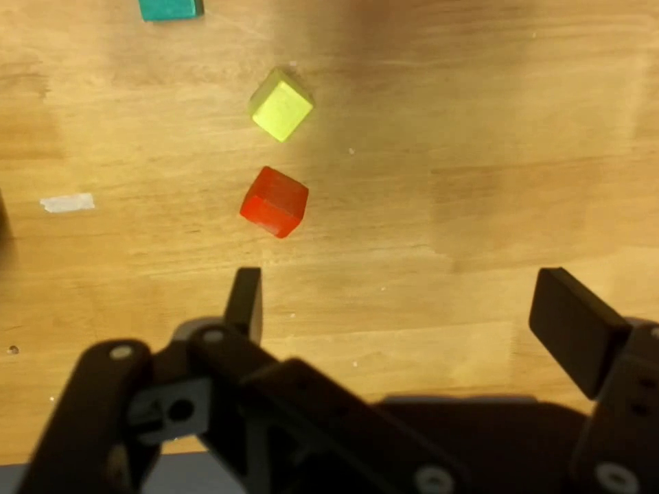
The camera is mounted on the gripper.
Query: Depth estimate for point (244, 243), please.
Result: Approximately 40.3cm.
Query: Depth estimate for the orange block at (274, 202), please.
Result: Approximately 33.9cm.
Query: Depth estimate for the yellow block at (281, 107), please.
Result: Approximately 32.6cm.
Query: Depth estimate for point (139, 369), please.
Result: Approximately 10.0cm.
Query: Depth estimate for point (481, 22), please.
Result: Approximately 33.9cm.
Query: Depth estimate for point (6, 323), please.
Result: Approximately 43.2cm.
